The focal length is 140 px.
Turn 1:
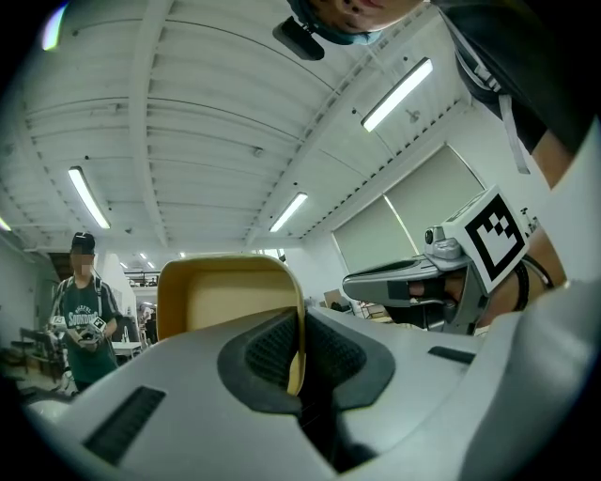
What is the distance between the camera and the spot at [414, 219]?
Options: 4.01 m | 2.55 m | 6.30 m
2.55 m
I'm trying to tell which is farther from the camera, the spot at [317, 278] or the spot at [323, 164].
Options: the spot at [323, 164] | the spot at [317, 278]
the spot at [317, 278]
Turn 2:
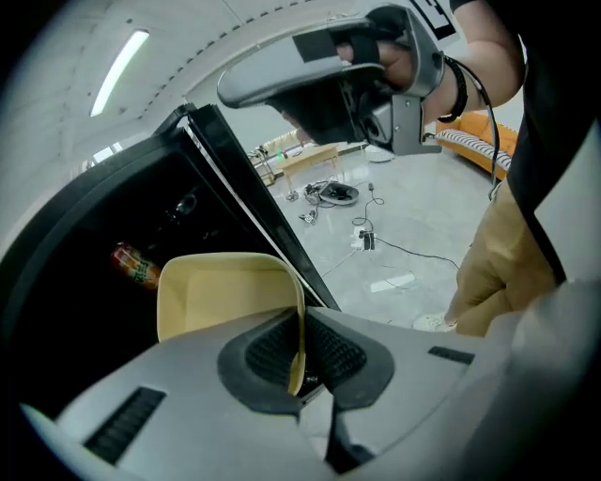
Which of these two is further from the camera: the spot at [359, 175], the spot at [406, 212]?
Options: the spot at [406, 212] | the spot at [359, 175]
the spot at [359, 175]
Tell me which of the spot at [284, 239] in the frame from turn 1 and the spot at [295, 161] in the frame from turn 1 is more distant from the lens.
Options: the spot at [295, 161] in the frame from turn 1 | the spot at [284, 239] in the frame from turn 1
the spot at [284, 239] in the frame from turn 1
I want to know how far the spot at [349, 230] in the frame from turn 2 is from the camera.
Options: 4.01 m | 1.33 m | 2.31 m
1.33 m
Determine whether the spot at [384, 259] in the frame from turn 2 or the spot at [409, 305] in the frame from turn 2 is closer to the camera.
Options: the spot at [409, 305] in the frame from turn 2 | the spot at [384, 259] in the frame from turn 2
the spot at [409, 305] in the frame from turn 2
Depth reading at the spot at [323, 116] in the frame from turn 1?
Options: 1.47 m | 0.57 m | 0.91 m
1.47 m
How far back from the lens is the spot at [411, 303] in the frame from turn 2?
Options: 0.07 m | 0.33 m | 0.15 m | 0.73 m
0.73 m
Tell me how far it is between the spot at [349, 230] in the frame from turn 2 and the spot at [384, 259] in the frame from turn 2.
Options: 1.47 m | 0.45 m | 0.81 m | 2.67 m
0.45 m
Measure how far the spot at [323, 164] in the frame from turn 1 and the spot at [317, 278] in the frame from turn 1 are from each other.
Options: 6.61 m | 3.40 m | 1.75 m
3.40 m
